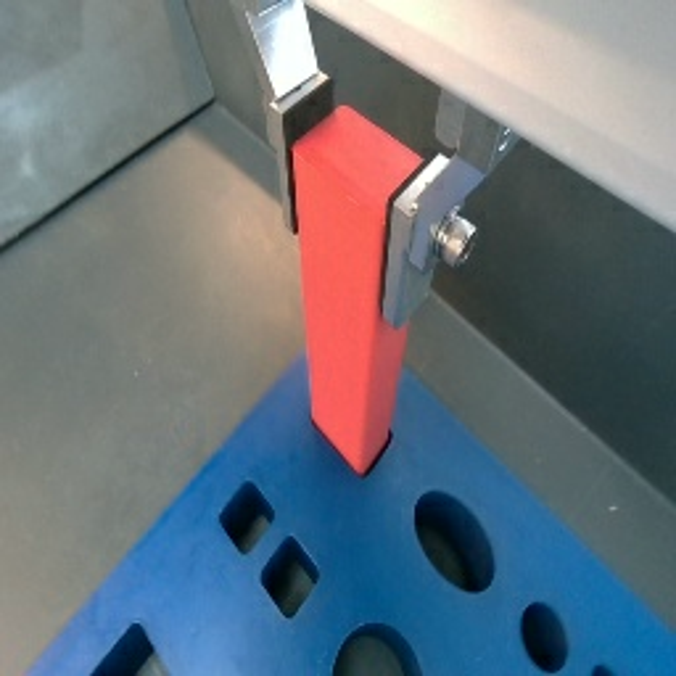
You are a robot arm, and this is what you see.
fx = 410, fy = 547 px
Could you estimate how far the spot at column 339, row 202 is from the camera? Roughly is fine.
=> 13 cm
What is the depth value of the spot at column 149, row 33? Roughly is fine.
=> 42 cm
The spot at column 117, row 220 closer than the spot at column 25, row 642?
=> no
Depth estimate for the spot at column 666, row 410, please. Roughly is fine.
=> 25 cm
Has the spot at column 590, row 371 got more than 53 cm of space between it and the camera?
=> no
